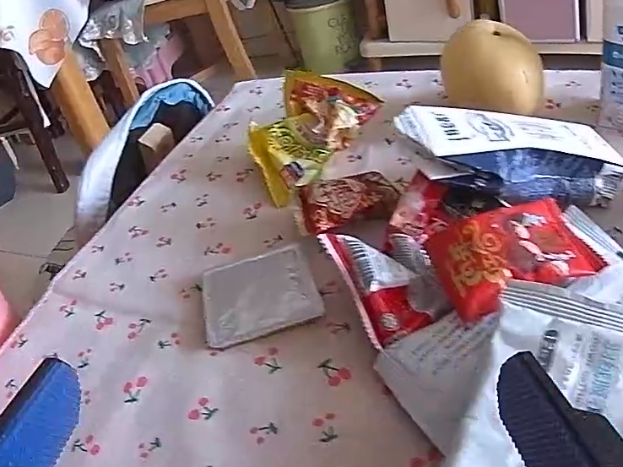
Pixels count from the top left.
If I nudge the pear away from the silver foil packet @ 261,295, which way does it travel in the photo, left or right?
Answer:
Right
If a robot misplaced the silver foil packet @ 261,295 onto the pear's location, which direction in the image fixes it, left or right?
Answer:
Left
